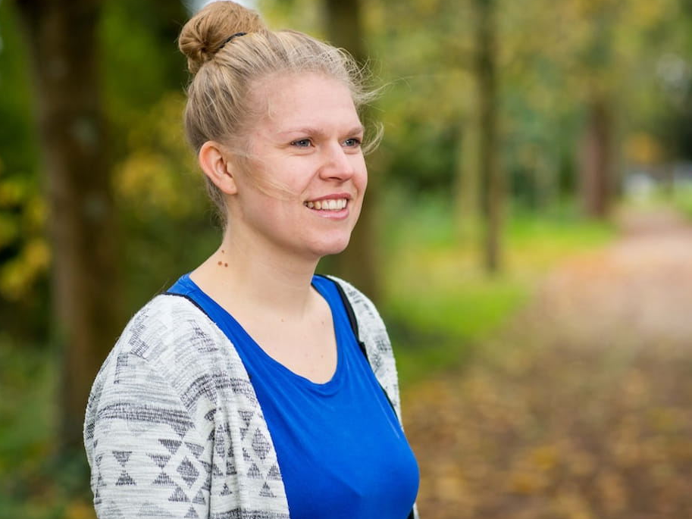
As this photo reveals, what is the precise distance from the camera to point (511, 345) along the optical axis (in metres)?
11.2

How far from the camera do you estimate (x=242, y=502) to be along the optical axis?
1734 mm

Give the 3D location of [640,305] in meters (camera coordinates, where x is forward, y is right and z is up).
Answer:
(14.02, 4.55, -0.71)

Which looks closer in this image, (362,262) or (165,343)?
(165,343)

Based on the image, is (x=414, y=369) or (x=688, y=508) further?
(x=414, y=369)

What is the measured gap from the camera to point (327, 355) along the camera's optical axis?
2071 millimetres

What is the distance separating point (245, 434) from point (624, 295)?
46.8ft

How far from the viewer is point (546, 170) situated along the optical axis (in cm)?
3423

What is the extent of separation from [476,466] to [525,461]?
395 mm

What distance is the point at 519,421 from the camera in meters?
8.02

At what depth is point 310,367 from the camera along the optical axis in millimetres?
1993

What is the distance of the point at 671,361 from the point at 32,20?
7582mm

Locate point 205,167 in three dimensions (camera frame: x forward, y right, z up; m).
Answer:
(1.97, -0.31, 0.20)

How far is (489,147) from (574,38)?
3.56 m

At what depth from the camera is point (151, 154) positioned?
33.8 ft

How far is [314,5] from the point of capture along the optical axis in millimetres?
18734

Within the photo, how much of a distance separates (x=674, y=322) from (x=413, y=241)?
15.9ft

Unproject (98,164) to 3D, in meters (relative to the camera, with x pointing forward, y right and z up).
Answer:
(6.19, -1.70, 0.66)

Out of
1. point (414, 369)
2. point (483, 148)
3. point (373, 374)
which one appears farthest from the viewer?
point (483, 148)

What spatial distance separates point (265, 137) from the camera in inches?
74.9

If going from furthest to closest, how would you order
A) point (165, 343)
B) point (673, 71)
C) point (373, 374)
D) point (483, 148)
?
point (673, 71) → point (483, 148) → point (373, 374) → point (165, 343)

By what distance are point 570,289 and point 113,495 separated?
49.5 ft

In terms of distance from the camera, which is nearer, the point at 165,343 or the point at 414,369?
the point at 165,343
